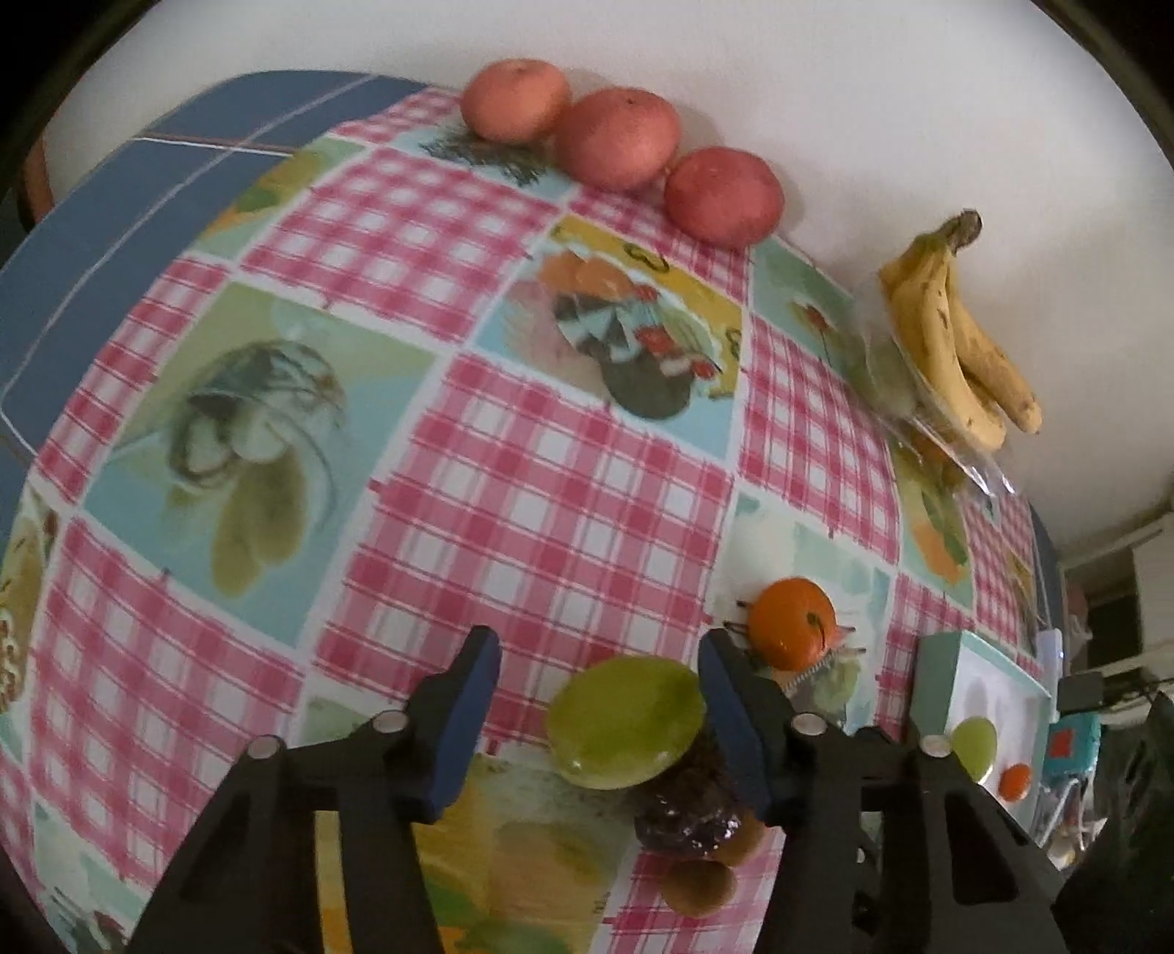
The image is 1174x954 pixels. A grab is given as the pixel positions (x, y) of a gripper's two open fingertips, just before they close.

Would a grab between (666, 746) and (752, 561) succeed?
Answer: No

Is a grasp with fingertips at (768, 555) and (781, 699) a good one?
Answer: Yes

